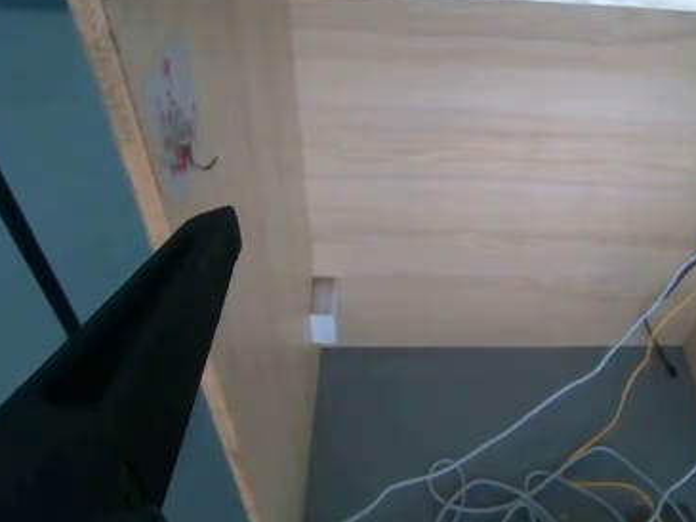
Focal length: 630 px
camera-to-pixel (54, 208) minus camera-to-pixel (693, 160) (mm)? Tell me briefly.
About 681 millimetres.
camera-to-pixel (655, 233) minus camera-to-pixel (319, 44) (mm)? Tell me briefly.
About 227 millimetres.
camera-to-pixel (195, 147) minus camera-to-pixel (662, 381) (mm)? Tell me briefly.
About -756 millimetres.
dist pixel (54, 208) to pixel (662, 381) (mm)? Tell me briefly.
Approximately 1355 millimetres.
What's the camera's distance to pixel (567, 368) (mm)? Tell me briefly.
1161 millimetres, roughly.
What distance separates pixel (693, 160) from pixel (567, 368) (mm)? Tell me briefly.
Around 461 millimetres.
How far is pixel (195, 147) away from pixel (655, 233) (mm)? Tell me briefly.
Best guess: 838 millimetres.
